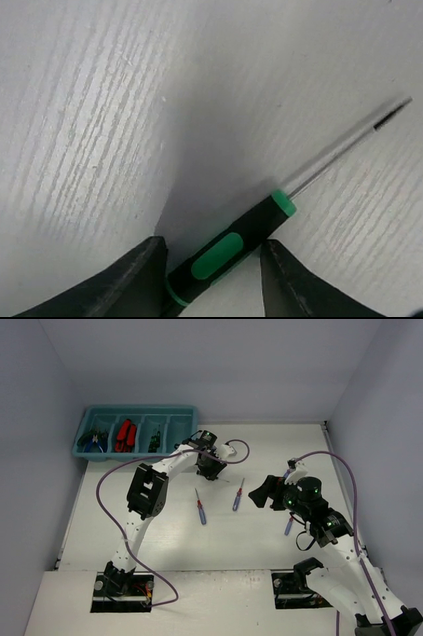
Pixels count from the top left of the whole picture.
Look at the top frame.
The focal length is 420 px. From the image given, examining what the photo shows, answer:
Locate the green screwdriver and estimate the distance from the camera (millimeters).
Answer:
[283, 204], 137 millimeters

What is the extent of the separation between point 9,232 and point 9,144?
0.103ft

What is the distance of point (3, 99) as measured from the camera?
0.437 ft

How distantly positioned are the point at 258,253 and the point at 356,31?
7.7cm

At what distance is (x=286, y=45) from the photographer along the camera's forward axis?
126 millimetres

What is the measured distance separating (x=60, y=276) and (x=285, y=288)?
9.1 cm

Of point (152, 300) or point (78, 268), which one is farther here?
point (78, 268)

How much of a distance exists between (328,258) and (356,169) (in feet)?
0.111

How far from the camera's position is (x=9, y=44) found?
5.07 inches

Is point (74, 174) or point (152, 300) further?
point (74, 174)

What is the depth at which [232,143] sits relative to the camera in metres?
0.135

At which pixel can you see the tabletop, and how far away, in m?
(51,128), 0.135 m

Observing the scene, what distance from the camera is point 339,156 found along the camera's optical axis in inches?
5.33

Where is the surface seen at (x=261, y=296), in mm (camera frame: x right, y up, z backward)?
(18, -51, -151)

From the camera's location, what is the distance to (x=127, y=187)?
14.0 centimetres

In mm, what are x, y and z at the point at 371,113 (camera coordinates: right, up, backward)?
(50, 14, -131)

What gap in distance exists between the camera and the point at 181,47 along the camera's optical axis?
0.128 metres

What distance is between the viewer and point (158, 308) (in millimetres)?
128
